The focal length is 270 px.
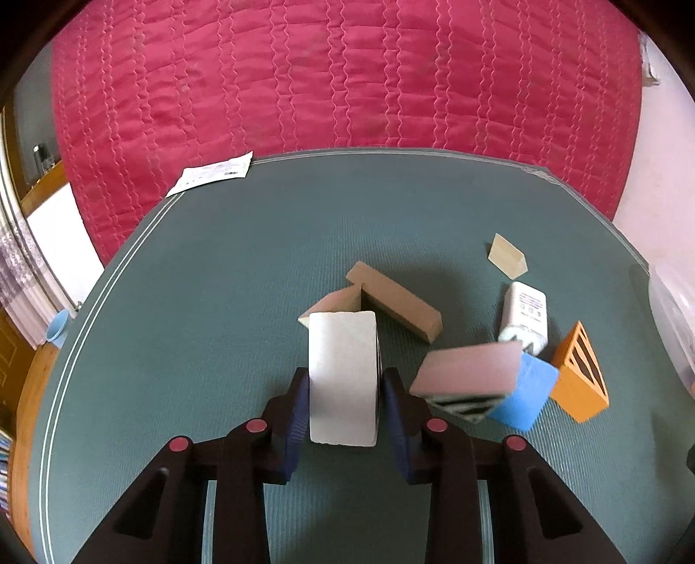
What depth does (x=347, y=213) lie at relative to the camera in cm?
25.7

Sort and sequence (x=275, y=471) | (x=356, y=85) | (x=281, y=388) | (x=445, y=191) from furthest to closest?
1. (x=356, y=85)
2. (x=445, y=191)
3. (x=281, y=388)
4. (x=275, y=471)

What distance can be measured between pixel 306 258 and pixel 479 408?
6.46 inches

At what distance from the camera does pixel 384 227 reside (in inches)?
9.38

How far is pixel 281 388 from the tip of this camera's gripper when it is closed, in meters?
0.04

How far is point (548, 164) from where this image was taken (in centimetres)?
46.6

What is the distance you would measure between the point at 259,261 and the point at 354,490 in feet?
0.59

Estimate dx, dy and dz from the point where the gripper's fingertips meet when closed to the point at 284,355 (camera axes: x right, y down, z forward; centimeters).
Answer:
(-3.8, -0.6, 2.1)

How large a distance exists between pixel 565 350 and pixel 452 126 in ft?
1.66

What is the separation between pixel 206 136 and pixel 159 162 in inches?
4.97

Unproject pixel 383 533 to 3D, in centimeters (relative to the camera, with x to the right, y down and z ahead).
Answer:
(1.5, 10.1, 8.6)

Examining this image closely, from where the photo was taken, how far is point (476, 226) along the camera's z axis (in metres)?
0.24

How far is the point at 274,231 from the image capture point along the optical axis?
0.24 metres

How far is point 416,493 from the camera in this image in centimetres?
9.8

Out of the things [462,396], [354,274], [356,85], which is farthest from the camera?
[356,85]

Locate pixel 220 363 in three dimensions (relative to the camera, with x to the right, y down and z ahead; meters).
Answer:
(-0.079, 0.036, 0.147)

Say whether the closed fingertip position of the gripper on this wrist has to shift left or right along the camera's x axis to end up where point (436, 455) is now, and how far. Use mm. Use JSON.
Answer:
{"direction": "right", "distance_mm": 26}

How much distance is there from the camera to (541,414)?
0.12 m

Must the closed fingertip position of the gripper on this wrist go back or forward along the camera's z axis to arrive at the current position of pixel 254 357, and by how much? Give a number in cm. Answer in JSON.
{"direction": "forward", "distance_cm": 2.0}

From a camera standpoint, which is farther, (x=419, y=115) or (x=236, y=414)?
(x=419, y=115)

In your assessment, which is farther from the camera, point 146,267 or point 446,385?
point 146,267

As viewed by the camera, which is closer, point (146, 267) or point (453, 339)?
point (453, 339)

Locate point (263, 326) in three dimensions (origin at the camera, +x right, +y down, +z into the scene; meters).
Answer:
(-0.056, 0.014, 0.166)

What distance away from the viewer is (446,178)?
0.33 metres

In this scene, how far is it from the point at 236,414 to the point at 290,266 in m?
0.12

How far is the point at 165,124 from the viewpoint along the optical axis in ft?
1.15

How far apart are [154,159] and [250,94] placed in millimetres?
248
